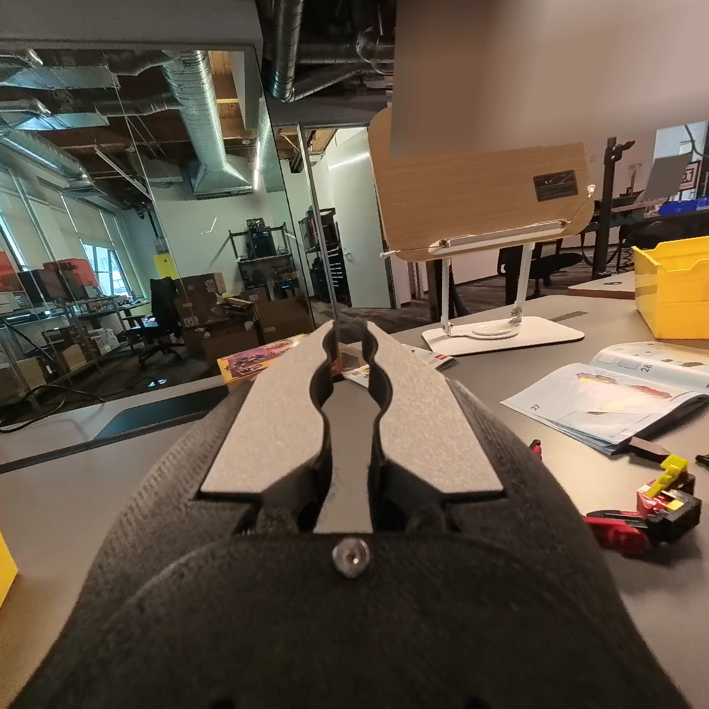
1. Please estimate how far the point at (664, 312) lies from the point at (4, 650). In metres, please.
0.665 m
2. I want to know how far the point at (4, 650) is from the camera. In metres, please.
0.159 m
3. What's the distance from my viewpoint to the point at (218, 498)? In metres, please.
0.063 m
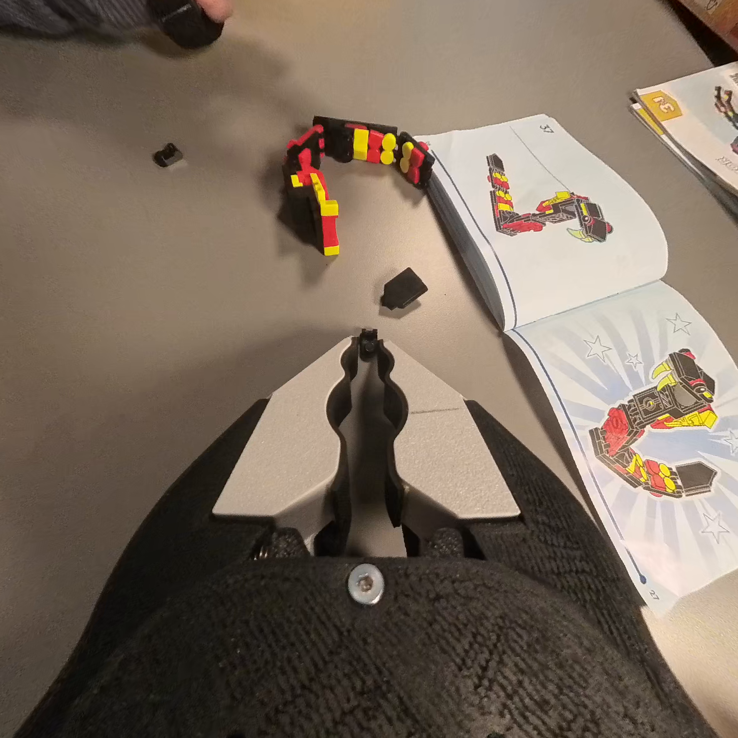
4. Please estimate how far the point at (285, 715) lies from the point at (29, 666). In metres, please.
0.148 m
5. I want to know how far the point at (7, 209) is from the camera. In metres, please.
0.165 m
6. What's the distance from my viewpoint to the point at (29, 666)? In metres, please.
0.111 m
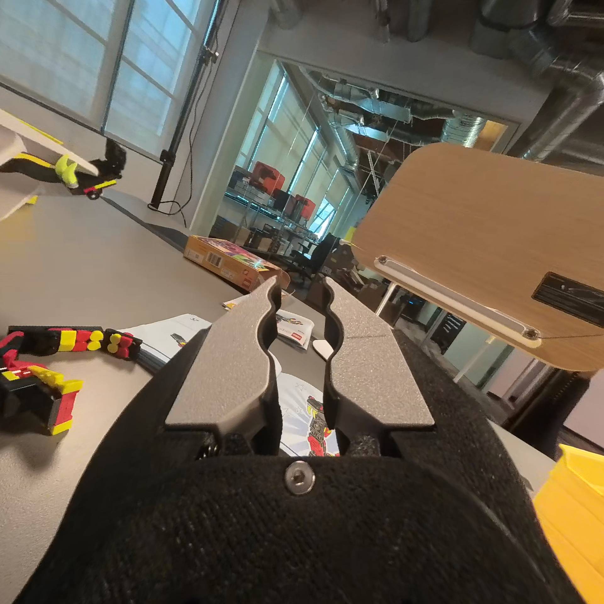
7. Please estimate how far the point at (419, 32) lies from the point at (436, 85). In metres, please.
0.454 m
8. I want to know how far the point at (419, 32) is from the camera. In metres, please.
2.249 m
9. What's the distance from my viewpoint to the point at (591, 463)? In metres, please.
0.195 m
